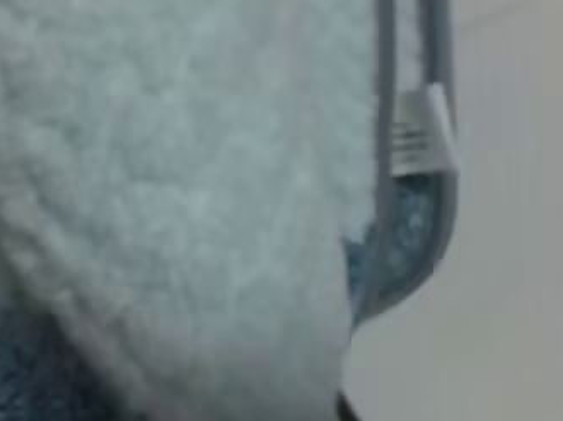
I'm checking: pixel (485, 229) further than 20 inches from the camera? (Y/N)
N
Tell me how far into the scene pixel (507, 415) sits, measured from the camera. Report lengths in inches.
The depth is 12.0 inches.
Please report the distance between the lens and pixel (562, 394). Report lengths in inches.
Pixel (562, 394) sits about 12.3 inches away.
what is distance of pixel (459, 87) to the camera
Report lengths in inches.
That's 10.7 inches.
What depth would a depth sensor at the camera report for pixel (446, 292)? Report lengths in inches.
Roughly 11.3 inches from the viewpoint.
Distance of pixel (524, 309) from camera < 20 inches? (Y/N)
Y
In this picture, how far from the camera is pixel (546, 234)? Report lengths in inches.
It's 11.6 inches away.
